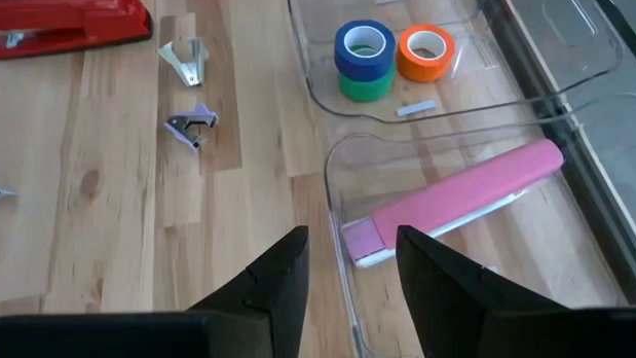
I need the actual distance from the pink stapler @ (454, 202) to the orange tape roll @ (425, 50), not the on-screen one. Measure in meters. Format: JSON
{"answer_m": 0.216}

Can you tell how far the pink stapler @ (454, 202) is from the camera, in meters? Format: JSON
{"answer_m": 0.246}

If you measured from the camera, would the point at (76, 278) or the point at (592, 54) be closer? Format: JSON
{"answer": "point at (76, 278)"}

